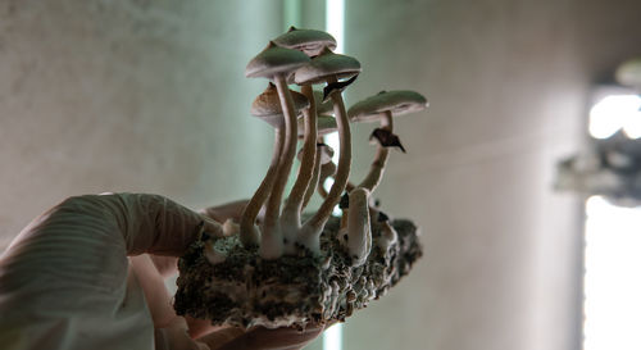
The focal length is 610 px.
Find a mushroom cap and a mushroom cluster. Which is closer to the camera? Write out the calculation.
Mushroom cap: pixel (387, 104), depth ≈ 35.0 cm
Mushroom cluster: pixel (295, 237), depth ≈ 31.5 cm
Compare the depths: 31.5 < 35.0
Closer to the camera: mushroom cluster
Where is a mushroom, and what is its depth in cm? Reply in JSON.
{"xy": [278, 73], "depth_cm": 29.8}
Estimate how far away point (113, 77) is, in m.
0.43
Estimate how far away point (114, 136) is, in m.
0.43
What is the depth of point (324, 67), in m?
0.30
